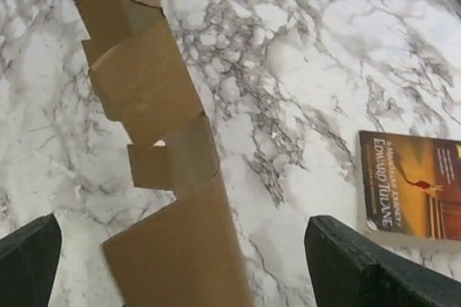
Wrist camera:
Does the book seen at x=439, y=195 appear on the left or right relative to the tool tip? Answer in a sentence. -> That's right.
